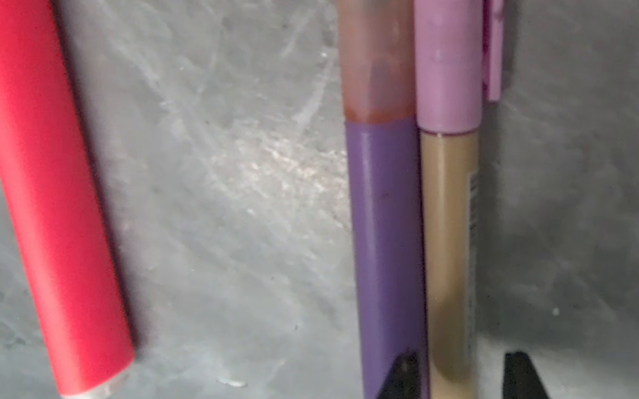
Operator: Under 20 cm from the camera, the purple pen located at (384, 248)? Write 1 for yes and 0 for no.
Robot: 1
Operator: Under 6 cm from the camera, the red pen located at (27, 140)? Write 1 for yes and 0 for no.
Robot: 0
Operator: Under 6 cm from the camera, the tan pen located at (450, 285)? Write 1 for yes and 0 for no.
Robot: 0
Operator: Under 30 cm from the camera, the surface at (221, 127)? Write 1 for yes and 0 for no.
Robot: 1
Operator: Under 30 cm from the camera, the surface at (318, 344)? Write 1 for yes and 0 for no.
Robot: 1
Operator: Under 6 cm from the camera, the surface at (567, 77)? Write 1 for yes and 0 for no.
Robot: 0
